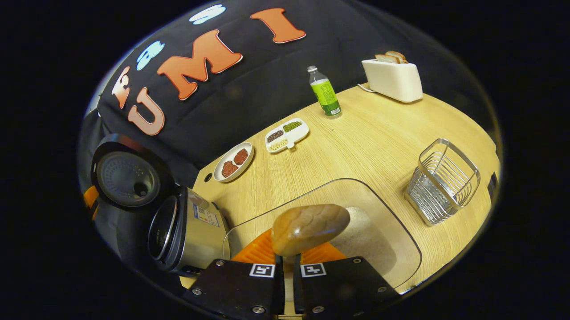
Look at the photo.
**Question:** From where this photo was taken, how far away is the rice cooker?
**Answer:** Approximately 17.3 centimetres.

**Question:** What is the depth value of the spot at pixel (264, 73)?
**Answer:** Approximately 51.2 centimetres.

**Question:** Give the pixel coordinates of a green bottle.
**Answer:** (325, 93)

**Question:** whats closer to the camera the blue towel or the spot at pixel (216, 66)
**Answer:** Not in frame.

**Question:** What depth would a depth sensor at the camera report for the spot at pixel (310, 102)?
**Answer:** Approximately 65.5 centimetres.

